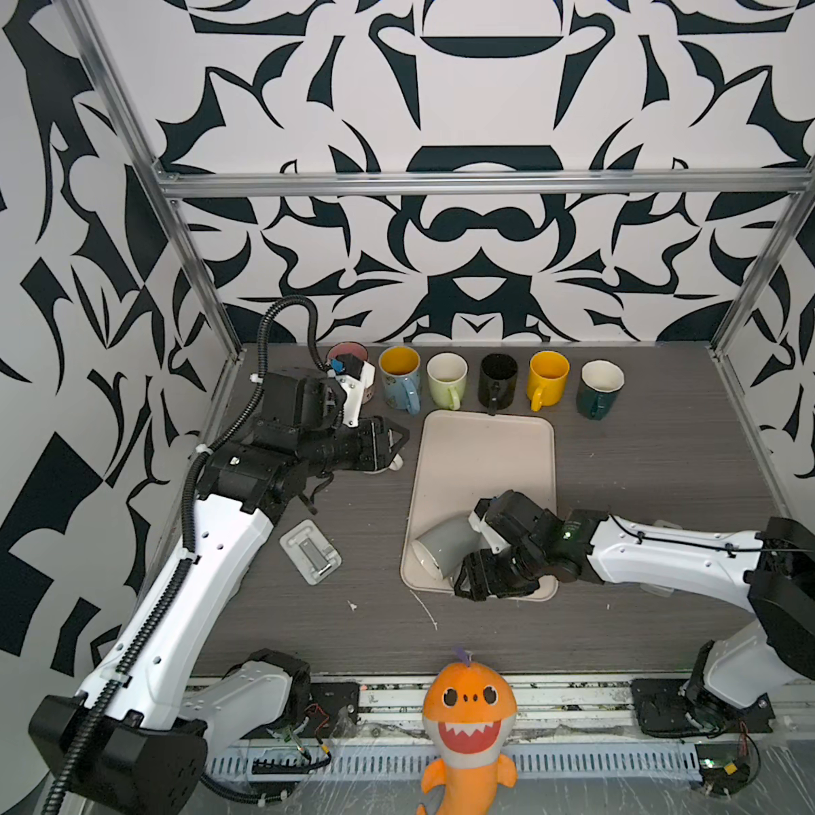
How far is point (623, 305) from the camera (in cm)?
120.3
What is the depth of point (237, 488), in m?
0.489
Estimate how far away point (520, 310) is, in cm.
121.8
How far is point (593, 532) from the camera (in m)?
0.607
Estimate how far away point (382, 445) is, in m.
0.636
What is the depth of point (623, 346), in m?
1.258
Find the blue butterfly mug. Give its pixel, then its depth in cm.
(400, 371), 103.6 cm
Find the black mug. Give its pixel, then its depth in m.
(497, 375), 1.088 m
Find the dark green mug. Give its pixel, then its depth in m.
(600, 385), 1.055 m
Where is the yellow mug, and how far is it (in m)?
(547, 375), 1.053 m
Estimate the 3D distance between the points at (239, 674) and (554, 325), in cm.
94.6
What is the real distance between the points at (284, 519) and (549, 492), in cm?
49.1
